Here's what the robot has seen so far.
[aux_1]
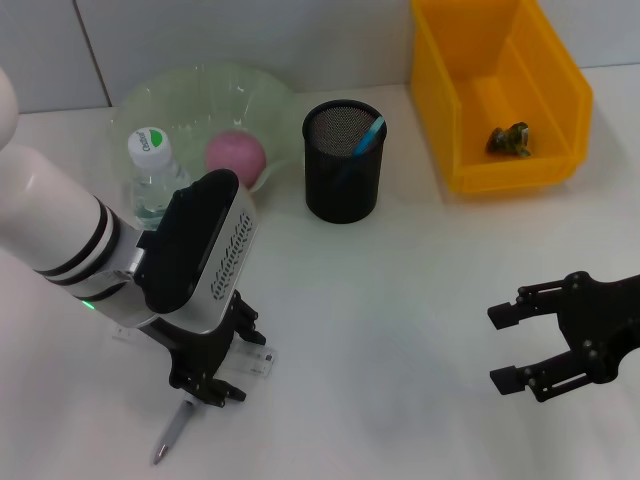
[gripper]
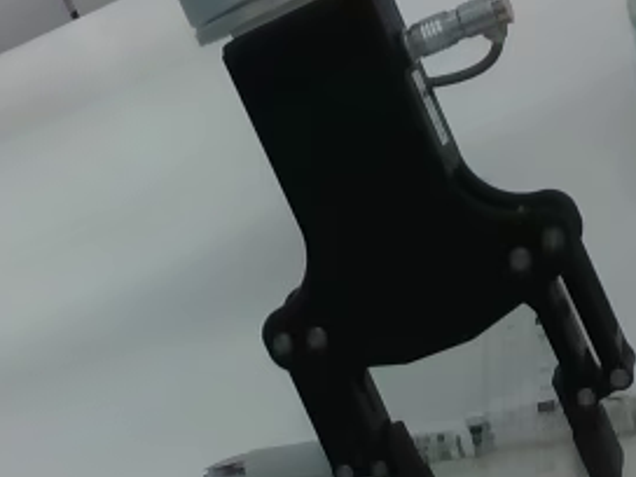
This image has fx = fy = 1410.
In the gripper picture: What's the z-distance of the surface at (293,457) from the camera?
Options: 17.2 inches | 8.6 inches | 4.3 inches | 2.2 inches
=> 17.2 inches
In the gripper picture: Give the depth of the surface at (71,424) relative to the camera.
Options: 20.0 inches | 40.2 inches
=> 20.0 inches
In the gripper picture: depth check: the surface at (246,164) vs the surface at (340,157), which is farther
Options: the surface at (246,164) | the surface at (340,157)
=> the surface at (246,164)
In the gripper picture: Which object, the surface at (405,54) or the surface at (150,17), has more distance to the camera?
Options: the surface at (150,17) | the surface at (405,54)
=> the surface at (150,17)
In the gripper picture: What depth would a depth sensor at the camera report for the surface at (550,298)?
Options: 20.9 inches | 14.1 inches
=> 14.1 inches
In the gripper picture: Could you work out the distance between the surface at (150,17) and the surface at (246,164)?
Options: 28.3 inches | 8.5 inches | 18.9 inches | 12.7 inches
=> 8.5 inches
